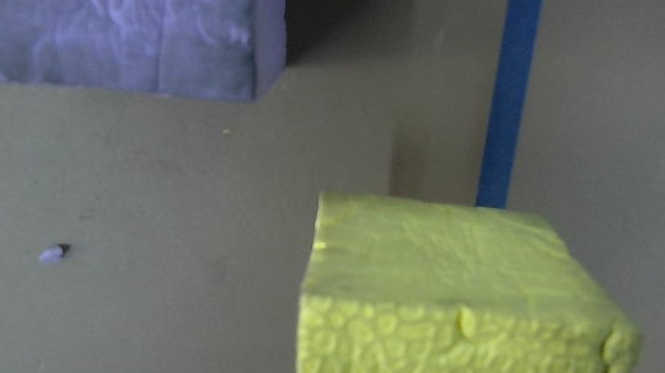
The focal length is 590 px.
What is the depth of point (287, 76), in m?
0.17
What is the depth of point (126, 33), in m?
0.11
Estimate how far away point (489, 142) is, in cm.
18.1
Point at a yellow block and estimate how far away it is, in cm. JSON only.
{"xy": [465, 358], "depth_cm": 9.8}
